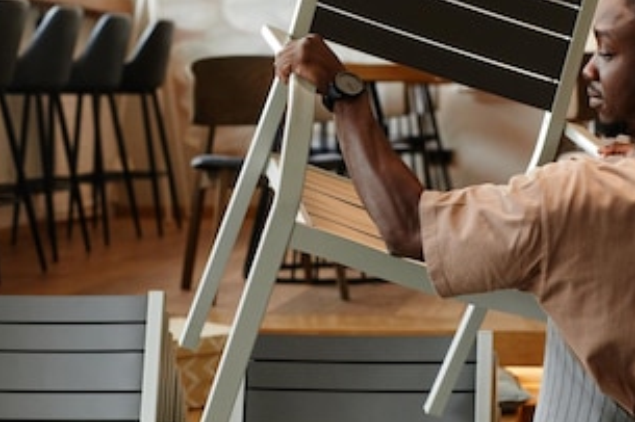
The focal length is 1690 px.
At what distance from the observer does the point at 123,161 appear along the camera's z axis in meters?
7.64

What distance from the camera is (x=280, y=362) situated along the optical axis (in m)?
3.20

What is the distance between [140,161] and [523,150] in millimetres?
2121

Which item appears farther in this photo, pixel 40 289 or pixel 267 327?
pixel 40 289

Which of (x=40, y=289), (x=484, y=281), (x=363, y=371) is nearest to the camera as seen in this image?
(x=484, y=281)

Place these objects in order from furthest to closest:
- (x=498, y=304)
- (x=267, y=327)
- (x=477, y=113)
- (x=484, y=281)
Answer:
(x=477, y=113) > (x=267, y=327) > (x=498, y=304) > (x=484, y=281)

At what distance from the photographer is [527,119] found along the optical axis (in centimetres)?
899

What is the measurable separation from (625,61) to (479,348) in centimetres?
126

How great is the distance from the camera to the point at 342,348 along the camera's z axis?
3.17 metres

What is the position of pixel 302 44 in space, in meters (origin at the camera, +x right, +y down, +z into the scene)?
(-0.02, -0.22, 2.24)

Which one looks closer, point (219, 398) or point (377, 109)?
point (219, 398)

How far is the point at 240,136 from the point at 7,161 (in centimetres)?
142

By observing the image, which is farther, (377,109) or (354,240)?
(377,109)

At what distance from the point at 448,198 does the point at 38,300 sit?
1.63 meters

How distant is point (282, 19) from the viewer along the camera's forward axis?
30.2 ft

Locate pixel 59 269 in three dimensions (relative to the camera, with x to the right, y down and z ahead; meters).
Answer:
(-1.01, 0.23, 6.67)

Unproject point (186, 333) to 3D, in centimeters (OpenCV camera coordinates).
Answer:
(-21, 20, 273)

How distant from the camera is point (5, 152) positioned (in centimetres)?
846

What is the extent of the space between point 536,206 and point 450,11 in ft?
3.07

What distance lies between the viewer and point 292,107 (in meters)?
2.33

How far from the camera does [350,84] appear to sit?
81.9 inches

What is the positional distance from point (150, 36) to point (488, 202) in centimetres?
595

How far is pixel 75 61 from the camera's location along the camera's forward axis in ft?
23.9
